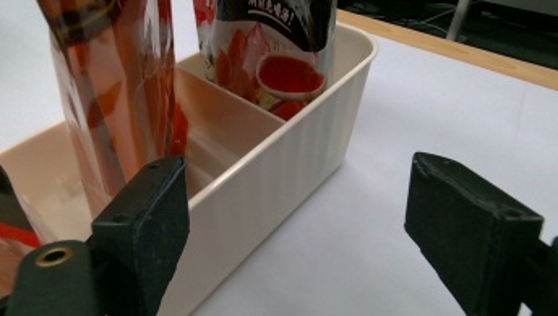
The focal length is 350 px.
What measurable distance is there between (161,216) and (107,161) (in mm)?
35

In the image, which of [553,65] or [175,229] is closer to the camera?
[175,229]

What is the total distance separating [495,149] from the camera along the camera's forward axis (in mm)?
275

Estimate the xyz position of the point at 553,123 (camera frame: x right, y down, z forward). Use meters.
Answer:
(0.228, -0.028, 0.297)

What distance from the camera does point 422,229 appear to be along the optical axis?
9.2 centimetres

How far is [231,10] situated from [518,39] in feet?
6.440

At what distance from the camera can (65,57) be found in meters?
0.076

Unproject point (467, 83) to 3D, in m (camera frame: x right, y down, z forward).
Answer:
(0.178, -0.071, 0.335)

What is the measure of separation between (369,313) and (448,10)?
6.760 ft

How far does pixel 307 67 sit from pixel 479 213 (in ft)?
0.393

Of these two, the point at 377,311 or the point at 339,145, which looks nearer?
the point at 377,311

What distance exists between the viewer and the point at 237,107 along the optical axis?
0.735 ft

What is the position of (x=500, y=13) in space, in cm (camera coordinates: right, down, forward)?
(111.6, -73.0, 178.6)

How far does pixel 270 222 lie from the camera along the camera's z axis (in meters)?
0.200

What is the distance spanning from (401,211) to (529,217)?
6.83 inches

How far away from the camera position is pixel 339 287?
19.9cm

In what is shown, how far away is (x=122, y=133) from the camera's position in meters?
0.098

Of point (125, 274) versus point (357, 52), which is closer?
point (125, 274)

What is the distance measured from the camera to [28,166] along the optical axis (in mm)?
208

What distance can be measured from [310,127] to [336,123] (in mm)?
34

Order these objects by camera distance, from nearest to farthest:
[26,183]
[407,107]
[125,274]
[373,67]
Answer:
[125,274] → [26,183] → [407,107] → [373,67]

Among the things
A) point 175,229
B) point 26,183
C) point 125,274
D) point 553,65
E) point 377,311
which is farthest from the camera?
point 553,65

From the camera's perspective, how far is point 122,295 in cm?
6.7
